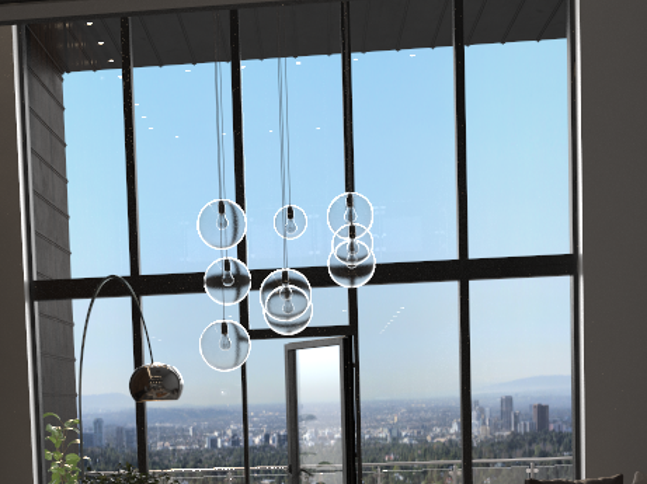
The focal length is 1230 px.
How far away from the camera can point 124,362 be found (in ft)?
32.3

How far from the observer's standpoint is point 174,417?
9.78 metres

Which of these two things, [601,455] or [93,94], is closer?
[601,455]

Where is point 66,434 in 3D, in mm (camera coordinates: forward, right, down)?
(9755, -2068, 1515)

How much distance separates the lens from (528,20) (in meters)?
10.2

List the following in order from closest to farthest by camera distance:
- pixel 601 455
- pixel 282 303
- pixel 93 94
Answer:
pixel 282 303 → pixel 601 455 → pixel 93 94

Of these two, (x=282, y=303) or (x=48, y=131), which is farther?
(x=48, y=131)

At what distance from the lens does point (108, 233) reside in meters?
9.97

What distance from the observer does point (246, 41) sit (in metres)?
10.2

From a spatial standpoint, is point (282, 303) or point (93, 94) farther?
point (93, 94)

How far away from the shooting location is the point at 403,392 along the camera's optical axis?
982cm

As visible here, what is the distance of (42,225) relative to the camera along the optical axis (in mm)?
9974

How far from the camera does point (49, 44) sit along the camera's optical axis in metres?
10.2

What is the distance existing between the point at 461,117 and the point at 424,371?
76.6 inches

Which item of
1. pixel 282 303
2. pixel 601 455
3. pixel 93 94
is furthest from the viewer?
pixel 93 94

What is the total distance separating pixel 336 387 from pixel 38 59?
3.54m

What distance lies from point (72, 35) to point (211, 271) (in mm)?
4475

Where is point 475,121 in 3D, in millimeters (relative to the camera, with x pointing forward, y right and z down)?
(10091, 1150, -891)

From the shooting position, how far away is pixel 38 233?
997 centimetres

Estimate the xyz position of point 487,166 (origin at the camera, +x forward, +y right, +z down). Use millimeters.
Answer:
(10048, 1253, -552)

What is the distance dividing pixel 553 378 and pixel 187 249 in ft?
10.0

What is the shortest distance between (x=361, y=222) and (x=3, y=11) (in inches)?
100

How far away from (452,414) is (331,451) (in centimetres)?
101
